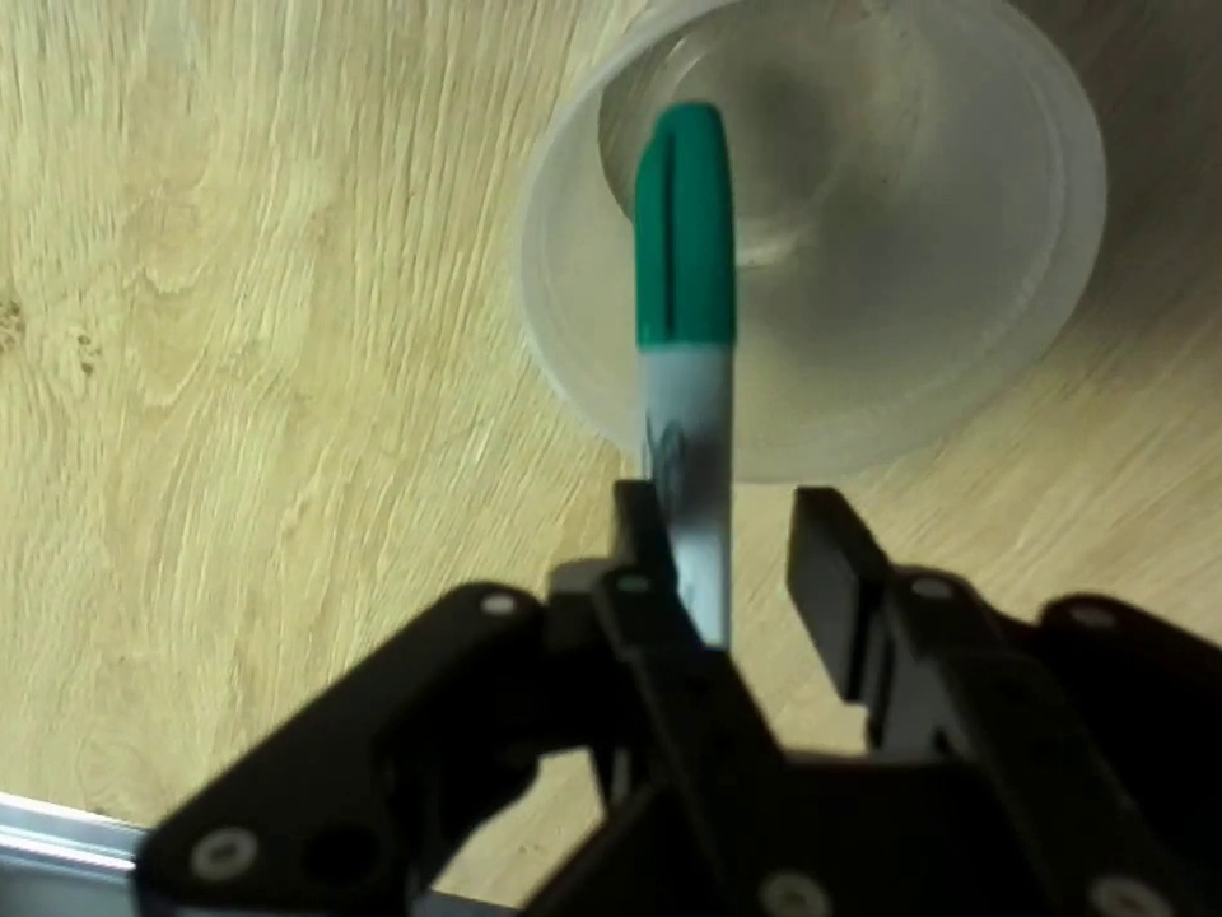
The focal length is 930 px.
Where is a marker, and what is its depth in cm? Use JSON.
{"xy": [682, 176], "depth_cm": 17.8}
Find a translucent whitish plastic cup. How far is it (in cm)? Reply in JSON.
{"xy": [904, 103], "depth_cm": 24.0}
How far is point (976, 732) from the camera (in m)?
0.091
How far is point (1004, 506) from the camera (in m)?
0.322
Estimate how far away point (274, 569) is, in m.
0.368
